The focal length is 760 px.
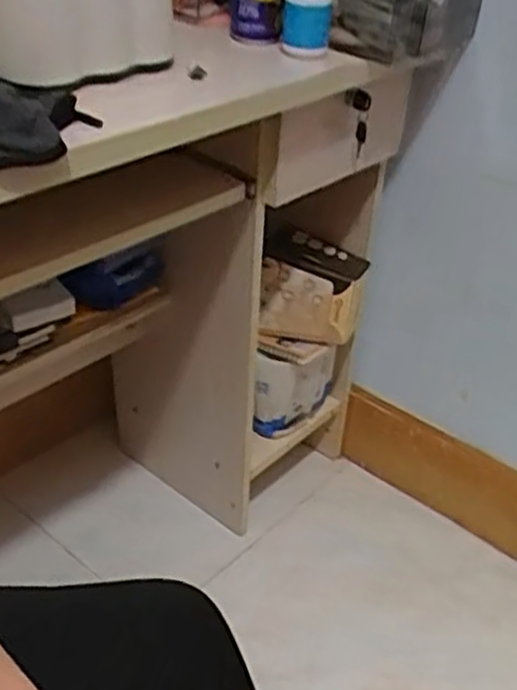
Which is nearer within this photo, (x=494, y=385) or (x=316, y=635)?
(x=316, y=635)

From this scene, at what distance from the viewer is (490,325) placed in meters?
1.176

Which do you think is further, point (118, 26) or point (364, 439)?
point (364, 439)

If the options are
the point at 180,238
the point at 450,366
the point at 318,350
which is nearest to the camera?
the point at 180,238

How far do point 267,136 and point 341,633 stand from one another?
2.345ft

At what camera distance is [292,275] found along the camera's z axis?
1098mm

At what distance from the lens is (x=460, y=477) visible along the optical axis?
1.221 metres

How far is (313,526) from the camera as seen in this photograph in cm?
125.3

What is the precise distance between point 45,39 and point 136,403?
2.233ft

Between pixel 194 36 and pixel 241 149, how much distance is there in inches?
6.83

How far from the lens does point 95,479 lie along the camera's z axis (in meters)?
1.314

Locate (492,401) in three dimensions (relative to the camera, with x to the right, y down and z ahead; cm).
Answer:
(38.3, 9.3, 122.9)

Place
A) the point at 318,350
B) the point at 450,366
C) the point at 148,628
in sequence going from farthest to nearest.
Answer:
the point at 450,366 > the point at 318,350 > the point at 148,628

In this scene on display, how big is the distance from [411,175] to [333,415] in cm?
43.0

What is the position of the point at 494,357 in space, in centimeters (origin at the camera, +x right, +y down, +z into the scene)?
(37.4, 2.1, 119.8)

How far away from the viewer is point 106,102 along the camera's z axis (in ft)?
2.186

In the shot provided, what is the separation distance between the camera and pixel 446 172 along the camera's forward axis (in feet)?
3.466

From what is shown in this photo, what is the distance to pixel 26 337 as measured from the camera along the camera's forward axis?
0.943 metres

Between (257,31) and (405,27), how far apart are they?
0.535ft

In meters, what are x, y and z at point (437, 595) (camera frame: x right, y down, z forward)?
(0.283, 0.393, 1.152)

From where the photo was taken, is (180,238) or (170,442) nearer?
(180,238)

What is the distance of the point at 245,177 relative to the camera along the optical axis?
2.889 feet

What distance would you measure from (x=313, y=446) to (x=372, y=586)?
306mm
